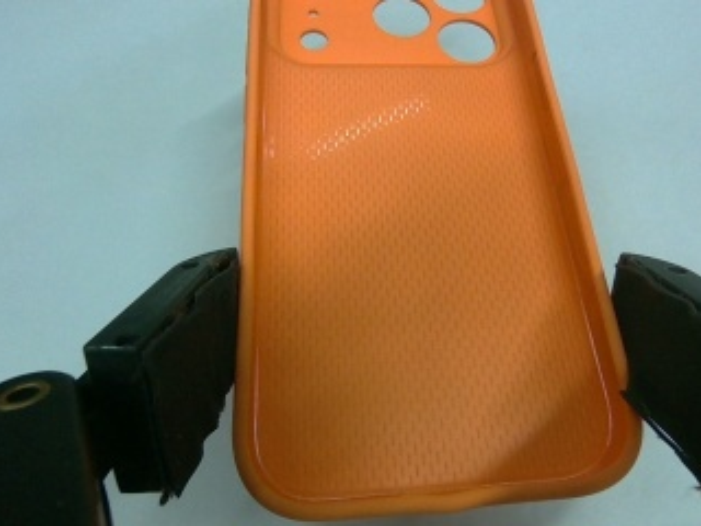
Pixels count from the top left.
farther target (the spot at pixel (601, 178), the spot at pixel (616, 362)): spot at pixel (601, 178)
the spot at pixel (651, 332) observed depth (cm): 7.8
straight-line distance the spot at pixel (601, 178) to the spot at pixel (323, 336) (cm): 12.9
depth to the spot at pixel (421, 237) (cm): 9.8
